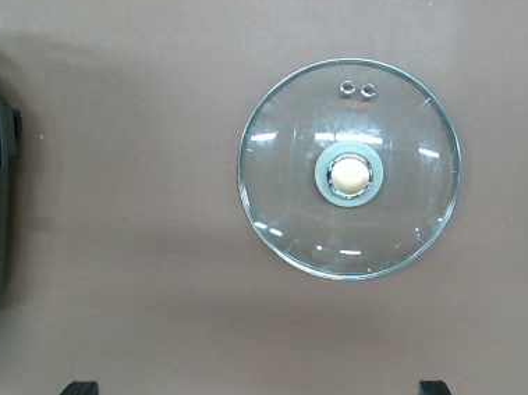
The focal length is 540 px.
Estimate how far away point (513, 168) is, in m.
0.58
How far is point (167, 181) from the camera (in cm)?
59.6
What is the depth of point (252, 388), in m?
0.62
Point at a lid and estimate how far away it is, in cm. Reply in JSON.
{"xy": [350, 159], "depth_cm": 53.2}
